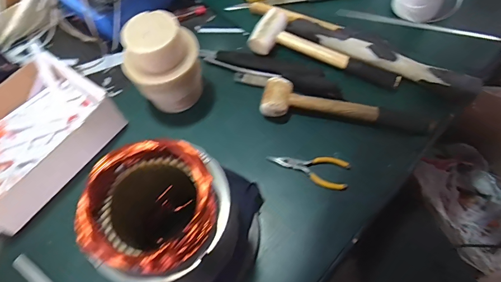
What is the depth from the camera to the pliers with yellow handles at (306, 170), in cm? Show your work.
Edges: (266, 157), (347, 186)
Physical size parallel to the image plane ≈ 13.0 cm
Apparent size = sqrt((347 - 266)^2 + (186 - 157)^2) = 86 px
Focal length ≈ 350 px
Depth = focal length * physical size / apparent size = 350 * 13.0 / 86 = 52.9 cm
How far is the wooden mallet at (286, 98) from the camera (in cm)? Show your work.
Edges: (259, 103), (437, 123)
Physical size parallel to the image plane ≈ 28.4 cm
Apparent size = sqrt((437 - 259)^2 + (123 - 103)^2) = 179 px
Depth = focal length * physical size / apparent size = 350 * 28.4 / 179 = 55.5 cm
